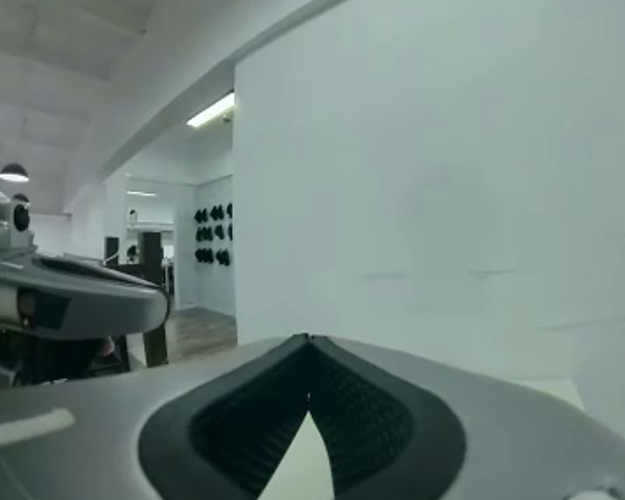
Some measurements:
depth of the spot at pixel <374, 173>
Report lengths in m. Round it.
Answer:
It's roughly 0.75 metres from the lens.
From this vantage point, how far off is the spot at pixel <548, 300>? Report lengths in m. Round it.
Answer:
Roughly 0.51 metres from the viewpoint.
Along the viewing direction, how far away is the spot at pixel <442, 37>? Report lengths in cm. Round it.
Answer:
Maybe 58 centimetres.
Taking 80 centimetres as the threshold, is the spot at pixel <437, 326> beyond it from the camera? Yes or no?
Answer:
No
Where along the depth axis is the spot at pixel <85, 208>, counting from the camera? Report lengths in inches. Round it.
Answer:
I'd say 162 inches.
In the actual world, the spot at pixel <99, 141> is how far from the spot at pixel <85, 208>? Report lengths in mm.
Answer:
Estimated: 2253 millimetres.
